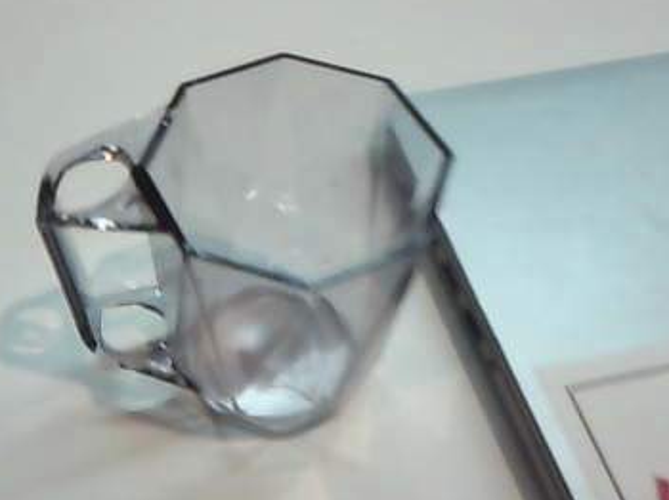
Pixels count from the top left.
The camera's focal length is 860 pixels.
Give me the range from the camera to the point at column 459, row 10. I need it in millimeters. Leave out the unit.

430

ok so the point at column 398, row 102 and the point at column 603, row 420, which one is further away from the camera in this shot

point at column 603, row 420

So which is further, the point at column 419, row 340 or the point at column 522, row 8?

point at column 522, row 8

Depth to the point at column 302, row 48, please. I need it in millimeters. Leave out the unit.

402

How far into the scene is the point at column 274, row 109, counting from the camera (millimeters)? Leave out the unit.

247

